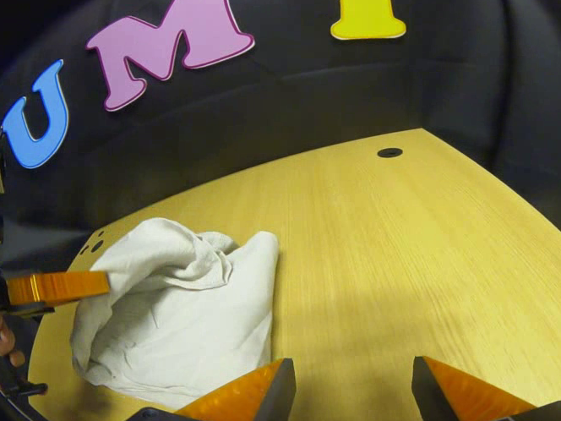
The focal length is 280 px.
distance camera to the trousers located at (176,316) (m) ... 0.292
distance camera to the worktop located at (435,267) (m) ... 0.253
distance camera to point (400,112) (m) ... 0.595
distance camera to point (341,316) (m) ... 0.248
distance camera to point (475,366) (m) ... 0.142
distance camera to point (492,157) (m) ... 0.543
